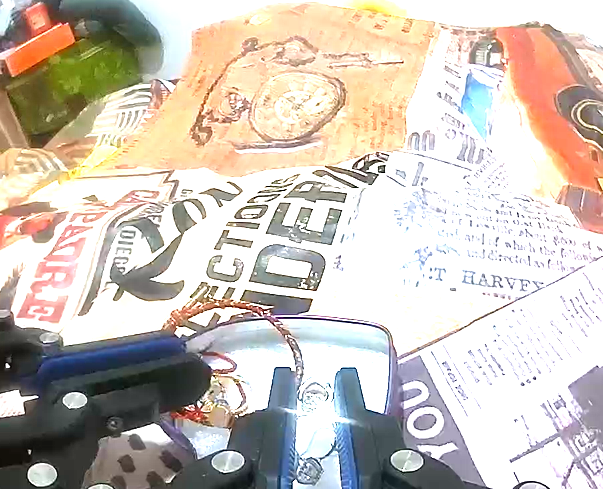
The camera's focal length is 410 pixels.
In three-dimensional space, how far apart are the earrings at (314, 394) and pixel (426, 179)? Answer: 10.4 in
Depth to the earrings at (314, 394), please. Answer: 5.9 in
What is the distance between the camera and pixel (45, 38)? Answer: 45.7 in
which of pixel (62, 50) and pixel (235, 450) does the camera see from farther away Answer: Pixel (62, 50)
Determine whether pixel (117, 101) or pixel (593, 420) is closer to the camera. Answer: Pixel (593, 420)
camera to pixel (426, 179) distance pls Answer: 14.1 in
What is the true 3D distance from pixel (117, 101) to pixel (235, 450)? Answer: 46.8 in
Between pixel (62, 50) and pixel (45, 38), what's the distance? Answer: 3.7 in
